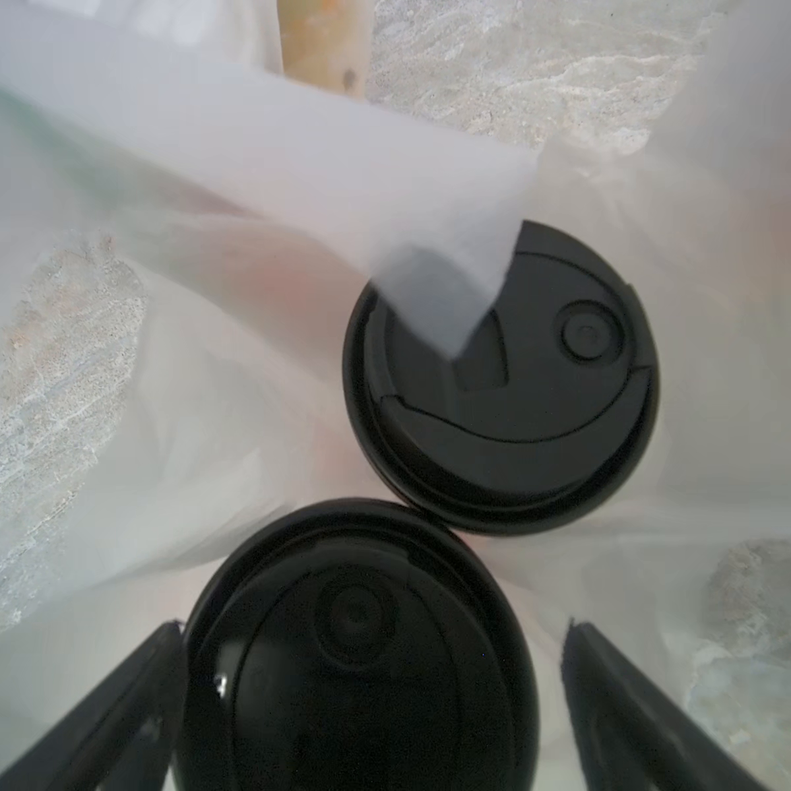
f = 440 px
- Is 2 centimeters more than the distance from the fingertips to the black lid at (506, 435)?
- no
